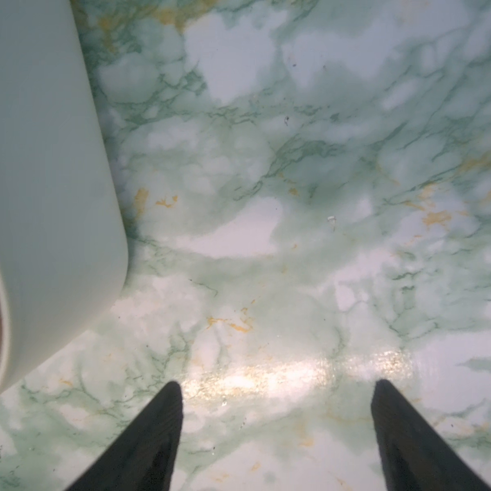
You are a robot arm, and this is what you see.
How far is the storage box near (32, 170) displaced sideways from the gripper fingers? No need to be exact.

left by 9cm

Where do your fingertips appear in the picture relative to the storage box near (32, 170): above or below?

below

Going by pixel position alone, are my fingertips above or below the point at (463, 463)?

above

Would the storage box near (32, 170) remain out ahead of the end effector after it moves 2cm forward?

yes

